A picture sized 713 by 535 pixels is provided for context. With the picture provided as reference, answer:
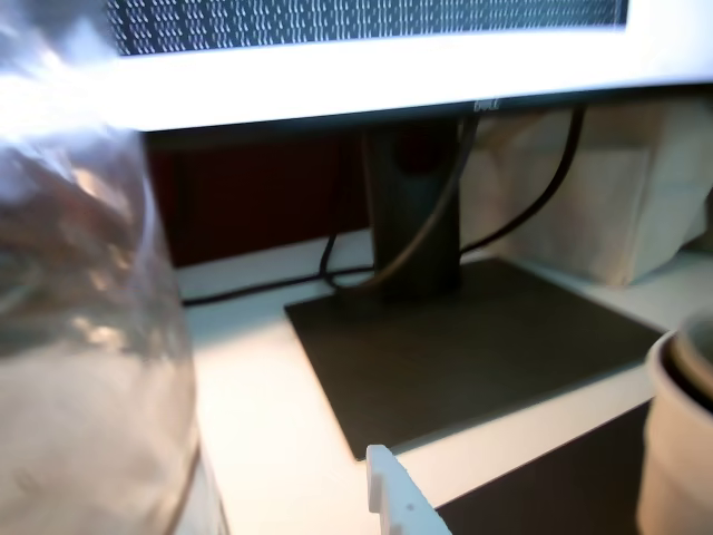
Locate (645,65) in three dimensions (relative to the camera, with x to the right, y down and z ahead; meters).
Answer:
(0.141, -0.106, 0.197)

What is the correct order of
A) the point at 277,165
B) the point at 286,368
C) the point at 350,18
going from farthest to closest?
the point at 277,165
the point at 286,368
the point at 350,18

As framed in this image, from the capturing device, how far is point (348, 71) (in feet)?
0.543

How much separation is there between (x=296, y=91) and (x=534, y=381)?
0.585 ft

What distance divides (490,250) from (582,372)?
0.166 metres

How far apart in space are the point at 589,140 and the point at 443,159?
114 millimetres

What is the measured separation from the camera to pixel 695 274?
30.7 cm

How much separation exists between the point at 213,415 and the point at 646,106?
30.6 centimetres

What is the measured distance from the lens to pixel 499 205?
346 mm

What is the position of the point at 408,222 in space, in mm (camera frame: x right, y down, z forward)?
(42, -45, 264)

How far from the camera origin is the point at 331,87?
0.167m

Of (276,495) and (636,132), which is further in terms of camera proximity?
(636,132)

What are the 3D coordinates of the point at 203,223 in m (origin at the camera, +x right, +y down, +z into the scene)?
(-0.129, -0.065, 0.387)

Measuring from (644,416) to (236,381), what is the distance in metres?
0.203

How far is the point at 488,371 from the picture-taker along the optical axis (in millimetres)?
227

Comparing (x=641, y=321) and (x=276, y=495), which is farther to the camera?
(x=641, y=321)

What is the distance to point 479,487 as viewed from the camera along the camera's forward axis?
0.171 meters

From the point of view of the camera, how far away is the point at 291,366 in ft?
0.807

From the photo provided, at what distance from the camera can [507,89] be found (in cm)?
18.4

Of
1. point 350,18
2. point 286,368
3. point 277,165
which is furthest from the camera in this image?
point 277,165

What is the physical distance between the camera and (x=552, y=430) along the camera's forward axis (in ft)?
0.639

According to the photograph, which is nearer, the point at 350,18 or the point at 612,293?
the point at 350,18
